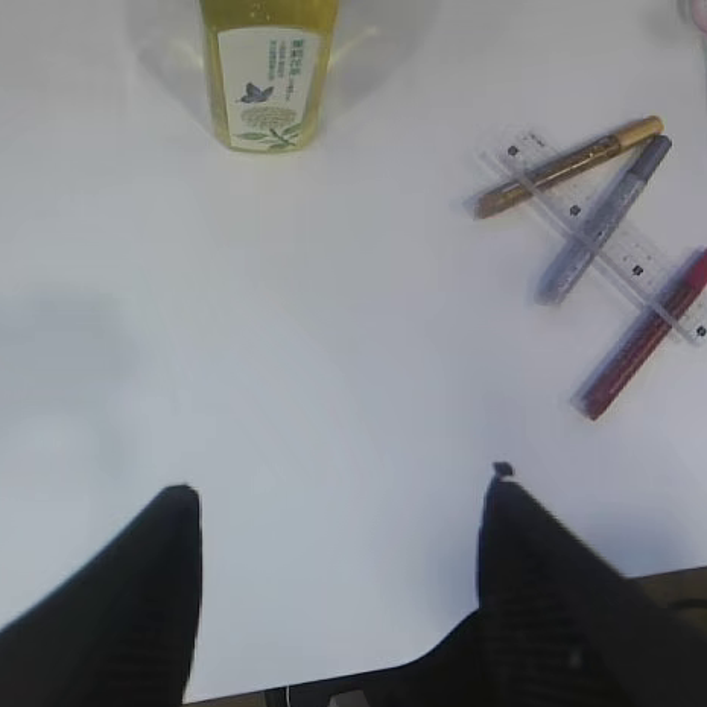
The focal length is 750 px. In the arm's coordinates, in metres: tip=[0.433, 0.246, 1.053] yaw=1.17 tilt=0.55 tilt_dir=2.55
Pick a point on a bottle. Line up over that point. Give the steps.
Bottle: pixel (268, 69)
Going straight down, the gripper lands at: (270, 489)
Offset right in the image ≈ -0.009 m
Offset up in the image ≈ 0.191 m
Image right, in the arm's axes = (cos(yaw), sin(yaw)) = (cos(1.17), sin(1.17)) = (0.390, 0.921)
Image up, in the arm's axes = (-sin(yaw), cos(yaw)) = (-0.921, 0.390)
Move = offset right * image right + offset up * image up = -0.009 * (0.390, 0.921) + 0.191 * (-0.921, 0.390) = (-0.179, 0.066) m
Goal = tip + move = (0.433, 0.246) + (-0.179, 0.066) = (0.254, 0.312) m
Distance to move = sqrt((-0.179)^2 + 0.066^2) = 0.191 m
Already lined up (within 0.02 m)? 0.191 >= 0.02, so no
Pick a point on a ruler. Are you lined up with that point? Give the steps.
Ruler: pixel (639, 266)
Going straight down, the gripper lands at: (270, 489)
Offset right in the image ≈ 0.219 m
Offset up in the image ≈ 0.133 m
Image right, in the arm's axes = (cos(yaw), sin(yaw)) = (cos(1.17), sin(1.17)) = (0.390, 0.921)
Image up, in the arm's axes = (-sin(yaw), cos(yaw)) = (-0.921, 0.390)
Move = offset right * image right + offset up * image up = 0.219 * (0.390, 0.921) + 0.133 * (-0.921, 0.390) = (-0.037, 0.254) m
Goal = tip + move = (0.433, 0.246) + (-0.037, 0.254) = (0.396, 0.500) m
Distance to move = sqrt((-0.037)^2 + 0.254^2) = 0.257 m
Lined up (within 0.02 m)? 0.257 >= 0.02, so no
